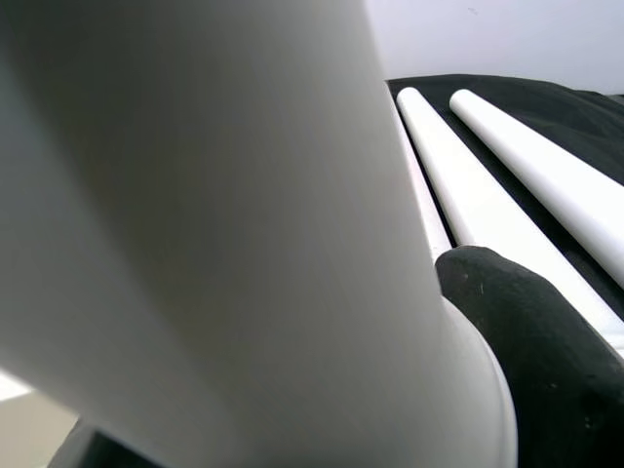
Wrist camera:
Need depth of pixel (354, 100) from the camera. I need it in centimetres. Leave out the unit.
6.0

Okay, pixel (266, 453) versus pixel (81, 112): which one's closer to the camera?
pixel (81, 112)

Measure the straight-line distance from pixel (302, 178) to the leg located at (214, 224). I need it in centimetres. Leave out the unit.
1.2

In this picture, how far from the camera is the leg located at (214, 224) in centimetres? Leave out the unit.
4.4

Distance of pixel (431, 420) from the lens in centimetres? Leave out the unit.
5.8

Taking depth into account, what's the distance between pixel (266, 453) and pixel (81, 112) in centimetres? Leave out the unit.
8.0

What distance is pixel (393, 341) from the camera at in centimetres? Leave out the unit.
5.4

